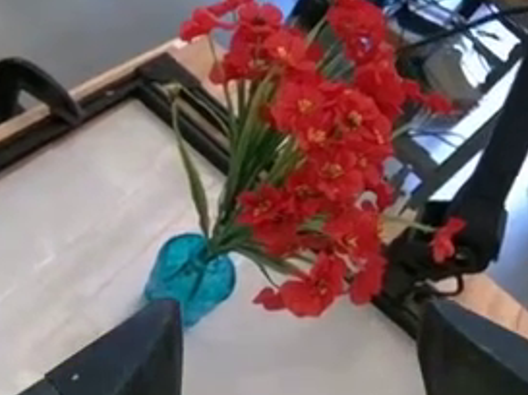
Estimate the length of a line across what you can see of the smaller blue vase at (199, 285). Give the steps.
Physical span ≈ 6.8 cm
Endpoints: (157, 256), (223, 301)
Span in the image = √((223 - 157)² + (301 - 256)²) = 80 px
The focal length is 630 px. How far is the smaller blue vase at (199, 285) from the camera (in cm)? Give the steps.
Distance from the camera = focal length × physical span / span in the image = 630 × 6.8 / 80 = 53.5 cm
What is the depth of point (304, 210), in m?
0.35
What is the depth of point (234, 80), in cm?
42.8
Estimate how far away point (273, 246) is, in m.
0.36
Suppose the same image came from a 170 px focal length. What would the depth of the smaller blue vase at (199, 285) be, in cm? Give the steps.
Distance from the camera = focal length × physical span / span in the image = 170 × 6.8 / 80 = 14.4 cm
